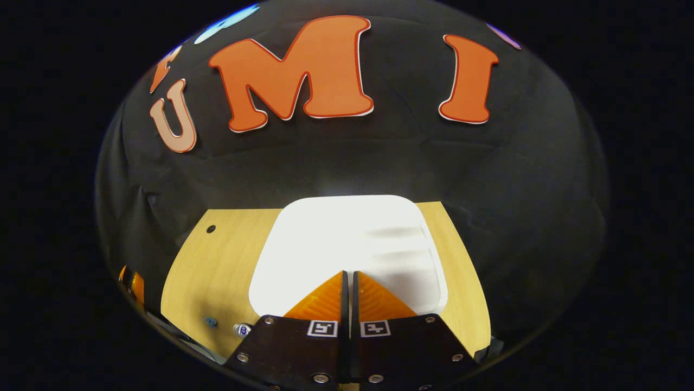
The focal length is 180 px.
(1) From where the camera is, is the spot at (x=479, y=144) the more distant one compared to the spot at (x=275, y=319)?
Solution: Yes.
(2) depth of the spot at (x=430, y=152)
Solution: 0.447 m.
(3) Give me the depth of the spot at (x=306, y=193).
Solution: Looks like 0.601 m.
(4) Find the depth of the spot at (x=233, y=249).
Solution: Close to 0.506 m.
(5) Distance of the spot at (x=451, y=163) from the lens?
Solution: Roughly 0.470 m.
